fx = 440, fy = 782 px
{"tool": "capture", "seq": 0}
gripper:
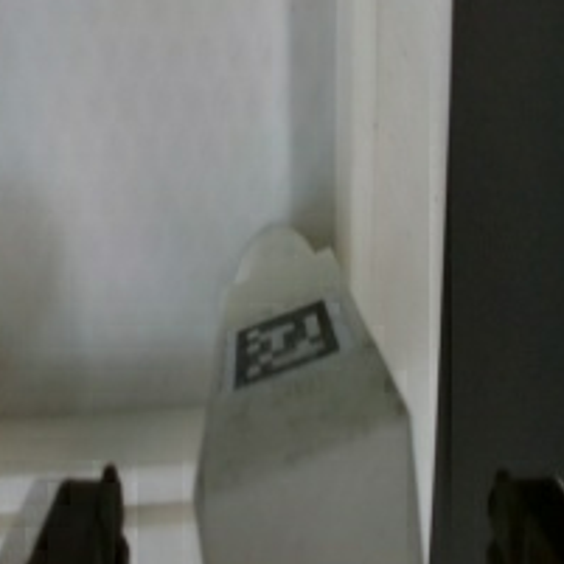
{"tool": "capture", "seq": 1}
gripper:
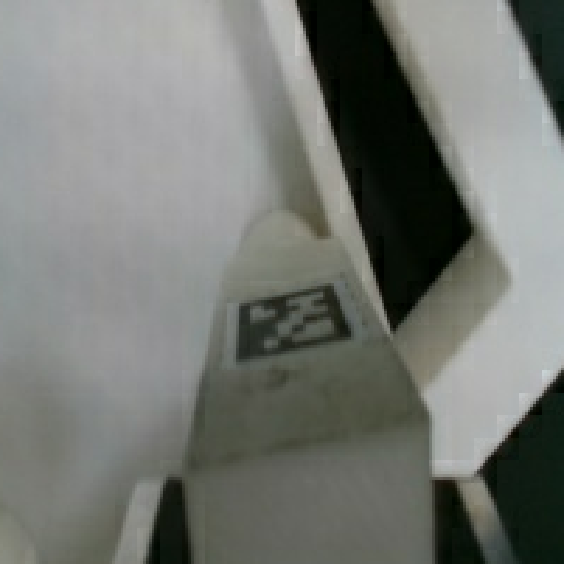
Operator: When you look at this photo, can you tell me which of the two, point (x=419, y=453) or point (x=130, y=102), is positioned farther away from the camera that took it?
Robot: Comparing point (x=130, y=102) and point (x=419, y=453), the more distant object is point (x=130, y=102).
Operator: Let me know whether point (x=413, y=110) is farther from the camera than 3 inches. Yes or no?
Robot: Yes.
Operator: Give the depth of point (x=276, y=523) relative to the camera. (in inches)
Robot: The picture puts point (x=276, y=523) at a depth of 2.5 inches.
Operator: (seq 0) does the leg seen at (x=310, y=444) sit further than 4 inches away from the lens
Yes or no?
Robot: No.
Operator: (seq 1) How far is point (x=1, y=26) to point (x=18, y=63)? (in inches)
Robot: The 3D distance between point (x=1, y=26) and point (x=18, y=63) comes to 0.4 inches.
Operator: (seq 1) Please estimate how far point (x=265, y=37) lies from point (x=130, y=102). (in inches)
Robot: Going straight from point (x=265, y=37) to point (x=130, y=102) covers 1.7 inches.
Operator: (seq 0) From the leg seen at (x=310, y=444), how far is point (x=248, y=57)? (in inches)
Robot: The distance of the leg seen at (x=310, y=444) from point (x=248, y=57) is about 3.8 inches.
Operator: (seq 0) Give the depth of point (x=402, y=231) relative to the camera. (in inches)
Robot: The camera's distance to point (x=402, y=231) comes out to 5.0 inches.
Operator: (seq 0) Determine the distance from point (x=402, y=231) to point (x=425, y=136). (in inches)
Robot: The distance of point (x=402, y=231) from point (x=425, y=136) is about 0.6 inches.
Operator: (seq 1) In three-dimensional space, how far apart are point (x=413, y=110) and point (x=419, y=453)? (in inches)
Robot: The direct distance between point (x=413, y=110) and point (x=419, y=453) works out to 3.2 inches.
